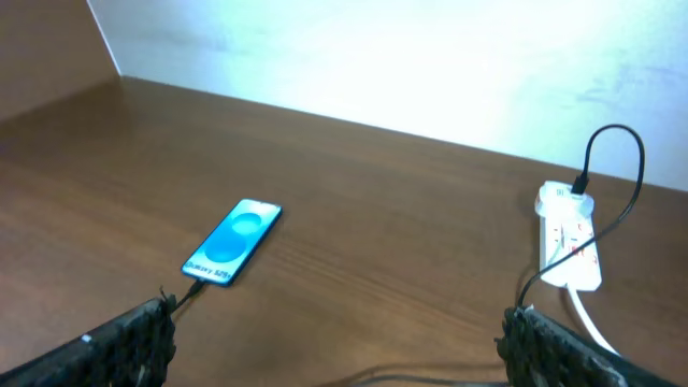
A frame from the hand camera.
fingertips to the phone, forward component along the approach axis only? Around 12.1 in.
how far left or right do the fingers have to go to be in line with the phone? 6.5 in left.
